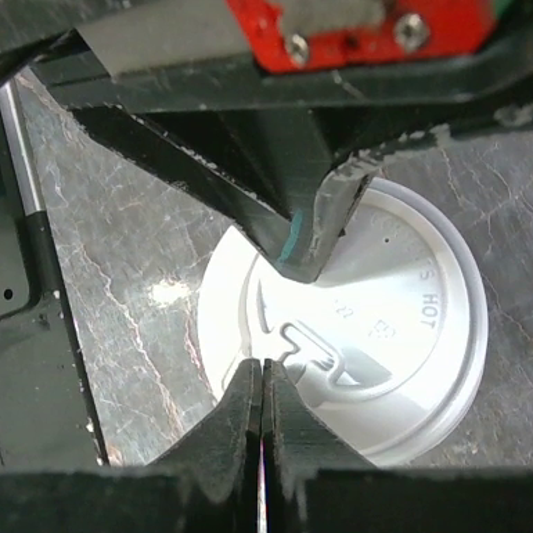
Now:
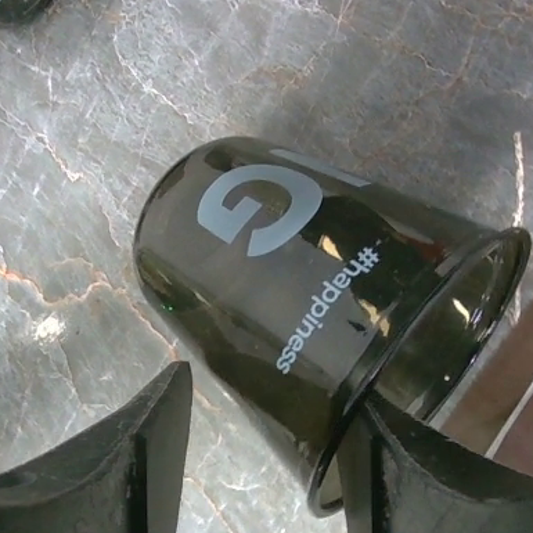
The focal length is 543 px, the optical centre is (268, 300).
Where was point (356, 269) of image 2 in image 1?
out of view
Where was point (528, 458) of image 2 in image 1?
out of view
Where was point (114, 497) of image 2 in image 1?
on the gripper
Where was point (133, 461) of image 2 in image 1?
on the gripper
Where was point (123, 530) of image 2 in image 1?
on the gripper
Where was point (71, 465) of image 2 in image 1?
on the gripper
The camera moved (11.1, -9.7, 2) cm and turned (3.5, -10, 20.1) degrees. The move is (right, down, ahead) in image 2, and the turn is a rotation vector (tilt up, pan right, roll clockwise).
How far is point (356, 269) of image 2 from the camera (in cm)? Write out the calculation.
Match in image 1: out of view, so can't triangulate
Estimated depth ≈ 11.3 cm
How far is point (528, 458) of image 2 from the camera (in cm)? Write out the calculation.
Match in image 1: out of view, so can't triangulate
Estimated depth ≈ 16.5 cm
